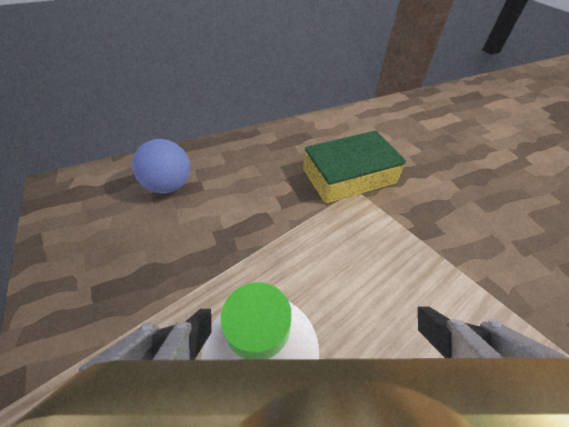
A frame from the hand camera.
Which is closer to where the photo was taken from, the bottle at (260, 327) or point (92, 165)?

It's the bottle at (260, 327).

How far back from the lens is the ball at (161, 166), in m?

Approximately 0.347 metres.

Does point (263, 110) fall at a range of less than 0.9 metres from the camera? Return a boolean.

False

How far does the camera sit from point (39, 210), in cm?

Looks like 37.1 centimetres.

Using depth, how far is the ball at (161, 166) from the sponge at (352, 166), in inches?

Straight line: 9.0 inches.

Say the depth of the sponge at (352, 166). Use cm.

37.6 centimetres, roughly.

